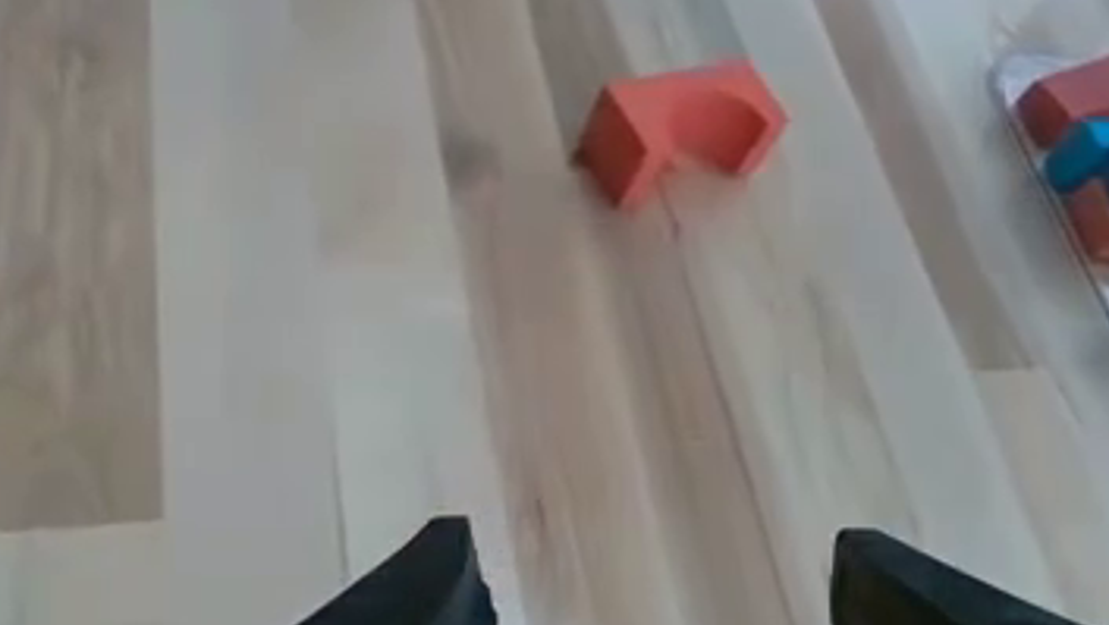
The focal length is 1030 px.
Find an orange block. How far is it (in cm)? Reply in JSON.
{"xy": [702, 114], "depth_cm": 34.6}
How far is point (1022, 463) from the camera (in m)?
0.34
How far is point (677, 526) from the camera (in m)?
0.29
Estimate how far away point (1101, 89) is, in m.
0.43
